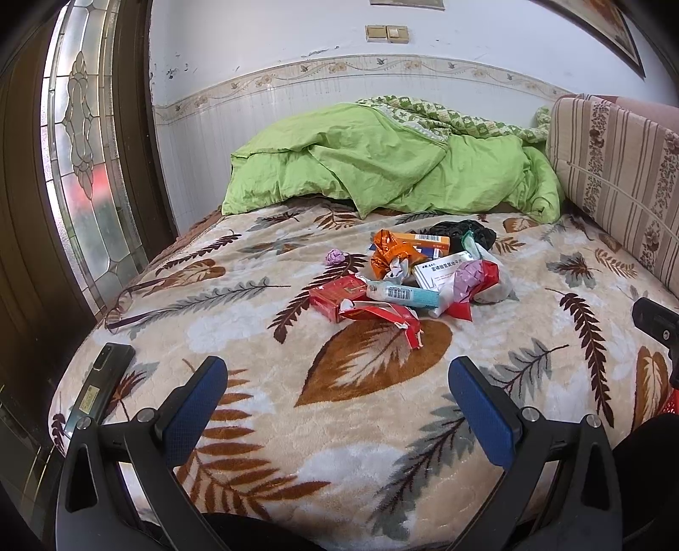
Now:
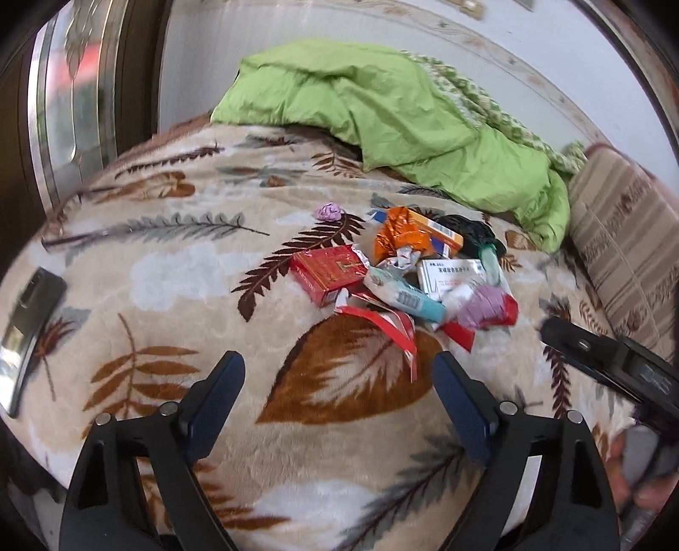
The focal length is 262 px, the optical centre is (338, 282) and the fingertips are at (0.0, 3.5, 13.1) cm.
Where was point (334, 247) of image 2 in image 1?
[341, 279]
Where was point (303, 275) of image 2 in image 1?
[320, 304]
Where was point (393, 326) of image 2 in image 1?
[389, 313]
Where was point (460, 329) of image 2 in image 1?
[457, 305]
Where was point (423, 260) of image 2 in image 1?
[415, 266]
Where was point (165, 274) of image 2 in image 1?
[215, 328]
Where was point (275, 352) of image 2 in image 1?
[305, 359]
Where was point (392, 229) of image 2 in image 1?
[380, 250]
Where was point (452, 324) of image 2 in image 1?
[451, 305]
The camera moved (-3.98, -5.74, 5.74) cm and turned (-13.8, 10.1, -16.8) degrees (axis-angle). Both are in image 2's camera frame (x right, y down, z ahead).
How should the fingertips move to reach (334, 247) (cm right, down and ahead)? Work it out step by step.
In image 1: (341, 279)
Lens distortion: small
With the camera's turn undone = (341, 279) rotated by (13.8, -10.1, 16.8) degrees = (305, 209)
Parallax in y = 209 − 247 = -38 px
Pixels from centre = 209 − 282 = -73 px
Depth = (focal length × move down − pixels from centre × move ahead) / parallax = (262 × (-5.74) − (-73) × 5.74) / (-38) = (-1503.88 − (-419.02)) / (-38) = -1084.86 / (-38) = 28.5 cm
Right of the camera = (x − centre x) × depth / focal length = (334 − 338) × 28.5 / 262 = -0.4 cm
Down from the camera = (y − centre y) × depth / focal length = (247 − 282) × 28.5 / 262 = -3.8 cm
From the fingertips = (right, down, depth) − fingertips = (-0.4, -3.8, 28.5) − (0.0, 3.5, 13.1) = (-0.4, -7.3, 15.4) cm
Would the fingertips close on that exact spot? no
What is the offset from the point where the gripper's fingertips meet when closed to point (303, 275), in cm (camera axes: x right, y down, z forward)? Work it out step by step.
In image 1: (320, 304)
Lens distortion: small
With the camera's turn undone = (320, 304) rotated by (13.8, -10.1, 16.8) degrees = (276, 228)
Parallax in y = 228 − 275 = -47 px
Pixels from centre = 228 − 282 = -54 px
Depth = (focal length × move down − pixels from centre × move ahead) / parallax = (262 × (-5.74) − (-54) × 5.74) / (-47) = (-1503.88 − (-309.96)) / (-47) = -1193.92 / (-47) = 25.4 cm
Right of the camera = (x − centre x) × depth / focal length = (303 − 338) × 25.4 / 262 = -3.4 cm
Down from the camera = (y − centre y) × depth / focal length = (275 − 282) × 25.4 / 262 = -0.7 cm
From the fingertips = (right, down, depth) − fingertips = (-3.4, -0.7, 25.4) − (0.0, 3.5, 13.1) = (-3.4, -4.2, 12.3) cm
Would the fingertips close on that exact spot? no
